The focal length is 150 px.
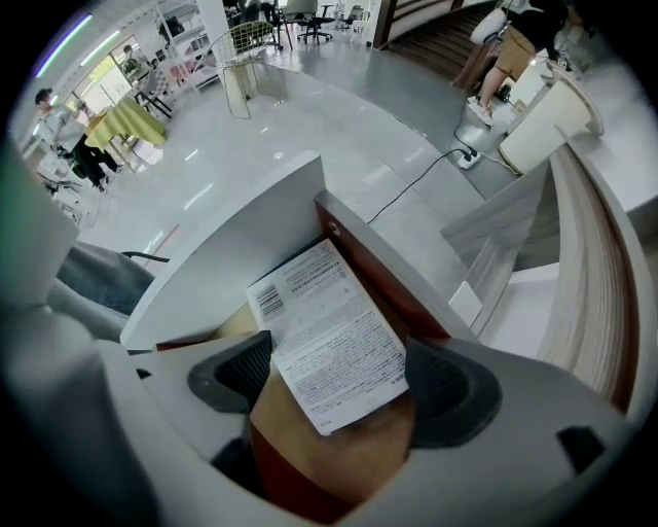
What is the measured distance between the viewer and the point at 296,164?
82 millimetres

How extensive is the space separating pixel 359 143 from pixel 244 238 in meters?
1.13

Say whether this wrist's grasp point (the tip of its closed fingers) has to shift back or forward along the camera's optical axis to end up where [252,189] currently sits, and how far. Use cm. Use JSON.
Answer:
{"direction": "back", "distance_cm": 2.7}

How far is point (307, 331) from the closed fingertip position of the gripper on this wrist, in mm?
14

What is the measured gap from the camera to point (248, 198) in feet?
0.25

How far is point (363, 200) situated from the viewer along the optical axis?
80.1cm

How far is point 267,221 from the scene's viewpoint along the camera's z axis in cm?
9.4

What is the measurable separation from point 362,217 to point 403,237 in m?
0.24

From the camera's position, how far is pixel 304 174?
0.284 ft

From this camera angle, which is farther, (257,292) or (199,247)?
(257,292)

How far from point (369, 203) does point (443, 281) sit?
57.4cm

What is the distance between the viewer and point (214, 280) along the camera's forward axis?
94 mm

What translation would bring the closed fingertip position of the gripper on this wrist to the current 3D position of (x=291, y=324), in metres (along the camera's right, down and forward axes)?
(-0.023, -0.005, 0.001)

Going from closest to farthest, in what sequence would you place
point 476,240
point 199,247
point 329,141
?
1. point 199,247
2. point 476,240
3. point 329,141

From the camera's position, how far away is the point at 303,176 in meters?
0.09

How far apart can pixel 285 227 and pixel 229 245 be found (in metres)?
0.04

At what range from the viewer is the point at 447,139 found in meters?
0.57

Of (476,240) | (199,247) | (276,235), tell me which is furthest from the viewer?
(476,240)

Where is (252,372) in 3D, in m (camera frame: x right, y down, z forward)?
(-0.039, 0.055, 0.061)

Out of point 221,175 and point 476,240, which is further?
point 221,175

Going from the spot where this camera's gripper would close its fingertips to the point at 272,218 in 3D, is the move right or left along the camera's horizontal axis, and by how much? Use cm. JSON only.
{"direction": "left", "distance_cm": 3.1}

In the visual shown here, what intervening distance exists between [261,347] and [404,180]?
1.03 metres

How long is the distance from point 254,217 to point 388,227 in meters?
0.77

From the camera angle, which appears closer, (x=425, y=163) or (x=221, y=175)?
(x=425, y=163)

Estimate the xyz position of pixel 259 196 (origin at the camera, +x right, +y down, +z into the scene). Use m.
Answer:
(-0.040, -0.035, 0.078)

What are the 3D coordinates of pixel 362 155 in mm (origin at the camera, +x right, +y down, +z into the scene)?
(186, -650, 871)

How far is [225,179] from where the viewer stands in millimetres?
831
